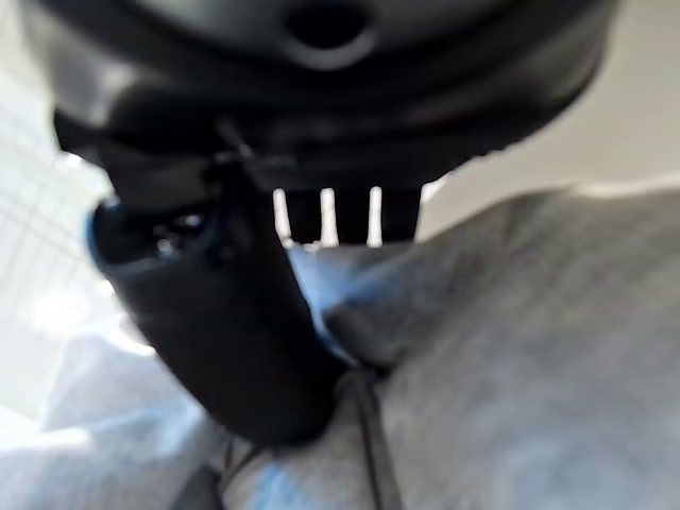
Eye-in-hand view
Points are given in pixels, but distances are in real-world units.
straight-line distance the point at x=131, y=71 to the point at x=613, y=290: 0.092 m
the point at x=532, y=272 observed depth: 0.076 m
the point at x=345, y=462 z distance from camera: 0.082 m
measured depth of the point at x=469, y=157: 0.061 m
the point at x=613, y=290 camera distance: 0.065 m
